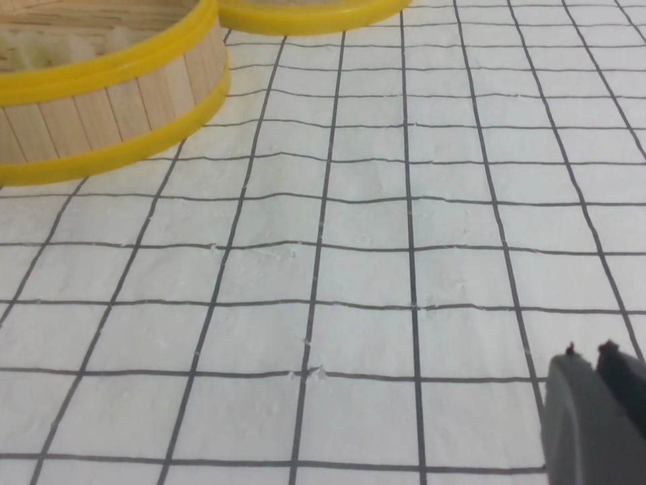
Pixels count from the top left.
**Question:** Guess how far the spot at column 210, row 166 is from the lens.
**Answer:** 15.4 in

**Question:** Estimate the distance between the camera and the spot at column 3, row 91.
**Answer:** 13.6 in

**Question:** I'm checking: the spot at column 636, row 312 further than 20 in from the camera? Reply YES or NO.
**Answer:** NO

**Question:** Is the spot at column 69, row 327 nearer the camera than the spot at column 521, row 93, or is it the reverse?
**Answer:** the spot at column 69, row 327

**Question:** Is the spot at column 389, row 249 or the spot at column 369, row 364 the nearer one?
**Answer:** the spot at column 369, row 364

